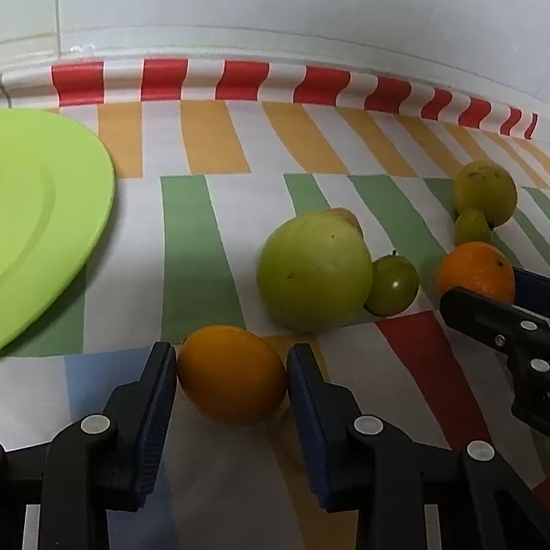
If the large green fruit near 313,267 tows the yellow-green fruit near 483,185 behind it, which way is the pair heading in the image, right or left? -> Left
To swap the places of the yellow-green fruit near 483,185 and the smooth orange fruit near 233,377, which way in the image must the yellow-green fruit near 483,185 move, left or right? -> Left
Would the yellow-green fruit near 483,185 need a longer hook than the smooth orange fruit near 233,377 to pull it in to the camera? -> Yes
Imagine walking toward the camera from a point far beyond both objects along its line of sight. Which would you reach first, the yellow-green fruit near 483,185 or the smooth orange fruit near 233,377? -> The yellow-green fruit
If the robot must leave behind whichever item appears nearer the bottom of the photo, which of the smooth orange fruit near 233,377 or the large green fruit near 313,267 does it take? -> The large green fruit
